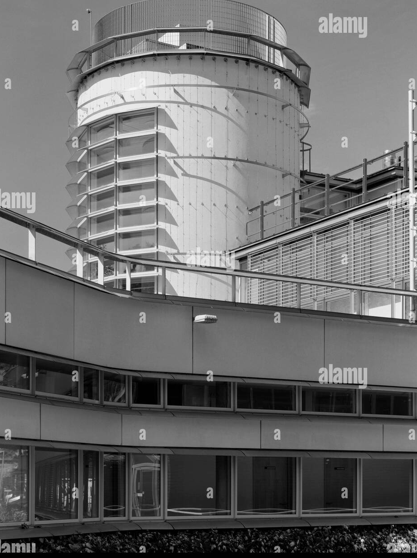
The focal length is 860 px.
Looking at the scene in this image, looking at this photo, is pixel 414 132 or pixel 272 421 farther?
pixel 414 132

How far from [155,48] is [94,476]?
2217 cm

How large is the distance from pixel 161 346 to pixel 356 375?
4036 millimetres

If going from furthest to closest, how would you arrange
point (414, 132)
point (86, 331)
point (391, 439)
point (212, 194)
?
point (212, 194), point (414, 132), point (391, 439), point (86, 331)

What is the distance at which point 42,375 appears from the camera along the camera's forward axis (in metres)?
13.6

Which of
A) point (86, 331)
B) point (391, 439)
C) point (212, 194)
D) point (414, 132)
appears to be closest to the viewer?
point (86, 331)

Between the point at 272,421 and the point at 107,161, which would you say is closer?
the point at 272,421

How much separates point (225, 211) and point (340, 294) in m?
11.1

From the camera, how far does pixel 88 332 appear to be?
14128 mm

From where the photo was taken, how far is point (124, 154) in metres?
32.6

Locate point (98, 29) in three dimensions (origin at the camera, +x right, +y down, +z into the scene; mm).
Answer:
(-4463, -10129, 34967)

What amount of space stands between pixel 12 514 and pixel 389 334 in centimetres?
819

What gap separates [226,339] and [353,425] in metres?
3.22

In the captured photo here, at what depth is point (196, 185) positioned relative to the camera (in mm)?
31586

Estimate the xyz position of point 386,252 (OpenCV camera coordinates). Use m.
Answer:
(4.40, -0.65, 21.26)

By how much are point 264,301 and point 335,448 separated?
8.92m

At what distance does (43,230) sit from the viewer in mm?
12999

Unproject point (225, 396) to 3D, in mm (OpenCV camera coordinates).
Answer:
(316, 2172, 15956)

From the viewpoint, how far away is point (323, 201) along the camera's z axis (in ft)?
116

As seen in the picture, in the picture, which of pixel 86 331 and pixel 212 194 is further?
pixel 212 194

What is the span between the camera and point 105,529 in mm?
14020

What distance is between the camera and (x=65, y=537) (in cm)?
1327

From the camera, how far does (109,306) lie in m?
14.6
